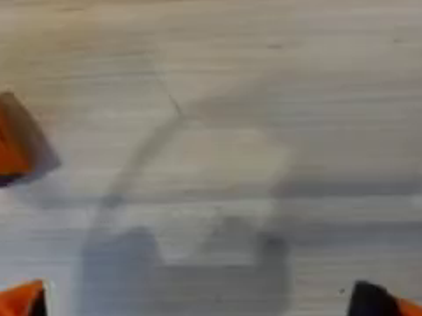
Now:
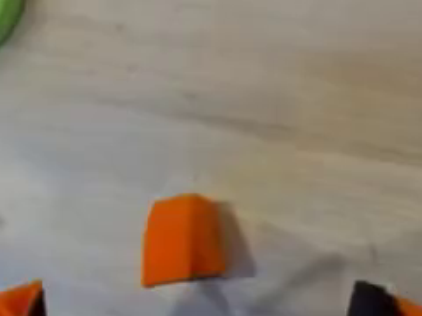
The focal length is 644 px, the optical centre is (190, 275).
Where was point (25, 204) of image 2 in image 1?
out of view
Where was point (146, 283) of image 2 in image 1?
out of view
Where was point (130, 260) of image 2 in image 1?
out of view
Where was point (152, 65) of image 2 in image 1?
out of view
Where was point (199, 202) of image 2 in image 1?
out of view
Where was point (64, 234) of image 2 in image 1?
out of view
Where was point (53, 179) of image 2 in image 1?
out of view
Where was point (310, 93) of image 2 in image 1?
out of view
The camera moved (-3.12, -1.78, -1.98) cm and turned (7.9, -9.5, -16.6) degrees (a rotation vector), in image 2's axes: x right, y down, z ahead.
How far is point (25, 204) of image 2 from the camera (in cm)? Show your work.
Same point in image 1: out of view, so can't triangulate
Estimated depth ≈ 35.5 cm
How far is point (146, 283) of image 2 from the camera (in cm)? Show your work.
Same point in image 1: out of view, so can't triangulate
Estimated depth ≈ 24.8 cm
